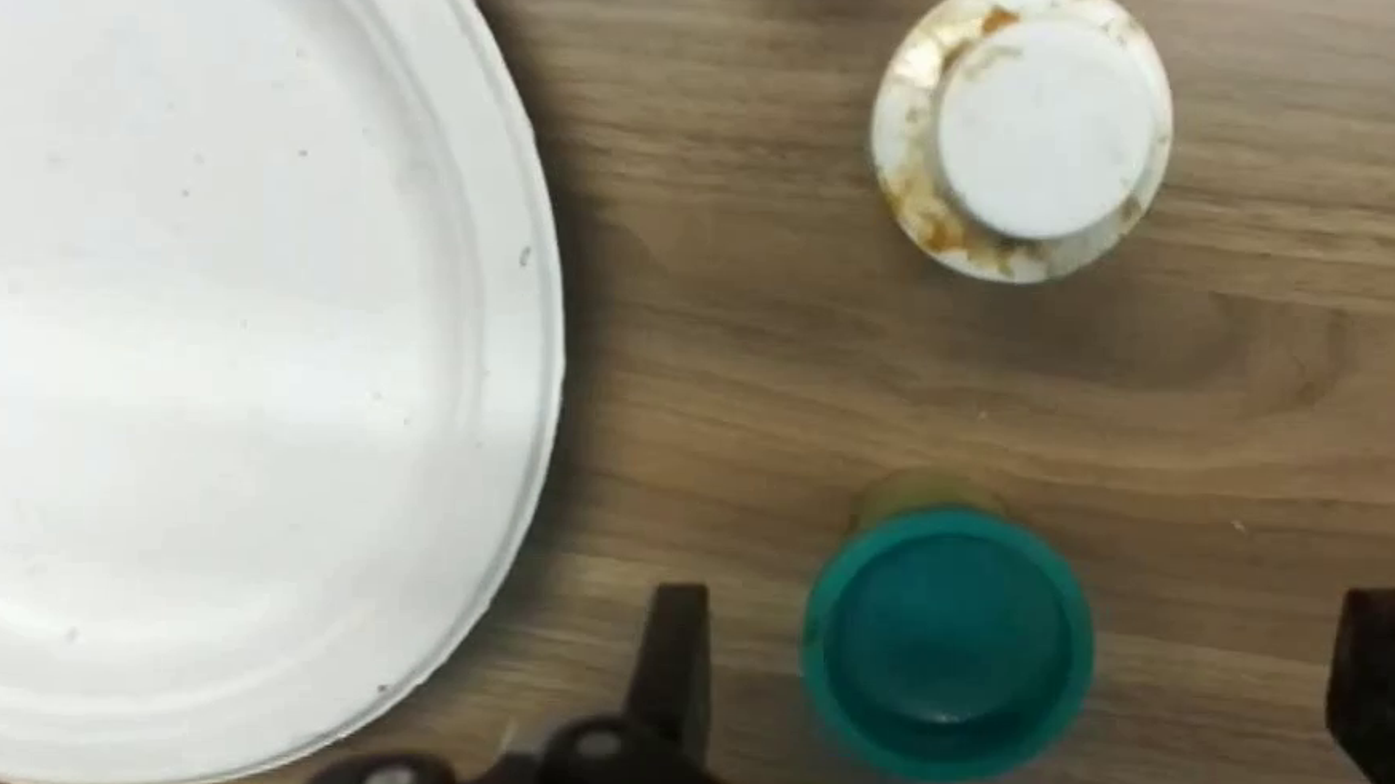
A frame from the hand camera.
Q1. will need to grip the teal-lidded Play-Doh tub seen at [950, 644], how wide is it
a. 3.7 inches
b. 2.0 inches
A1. b

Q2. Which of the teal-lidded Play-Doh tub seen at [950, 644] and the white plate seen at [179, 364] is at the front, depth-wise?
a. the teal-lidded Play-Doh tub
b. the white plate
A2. a

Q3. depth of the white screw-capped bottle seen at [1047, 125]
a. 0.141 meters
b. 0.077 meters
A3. a

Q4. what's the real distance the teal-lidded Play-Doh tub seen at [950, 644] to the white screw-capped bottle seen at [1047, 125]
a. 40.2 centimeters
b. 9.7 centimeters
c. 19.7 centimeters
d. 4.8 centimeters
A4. b

